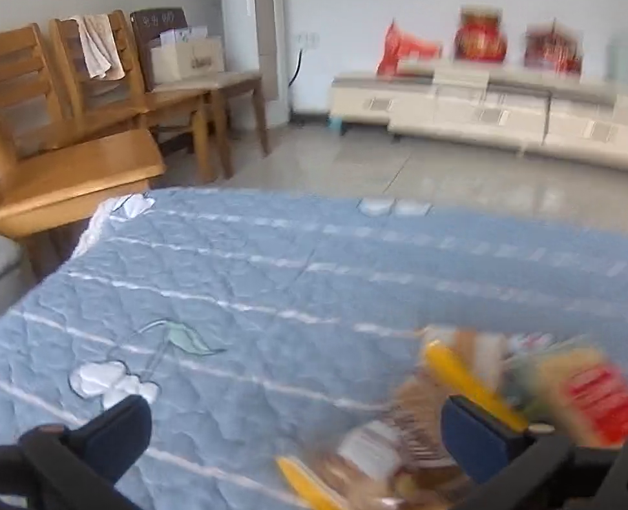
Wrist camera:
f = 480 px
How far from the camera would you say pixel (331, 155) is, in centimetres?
approx. 238.5 cm

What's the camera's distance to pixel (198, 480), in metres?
approx. 0.208 m

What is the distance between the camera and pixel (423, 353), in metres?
approx. 0.237 m

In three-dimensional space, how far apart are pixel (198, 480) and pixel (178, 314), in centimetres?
approx. 14.7 cm

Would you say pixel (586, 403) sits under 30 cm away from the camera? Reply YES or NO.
YES

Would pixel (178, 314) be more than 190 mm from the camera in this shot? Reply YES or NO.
YES

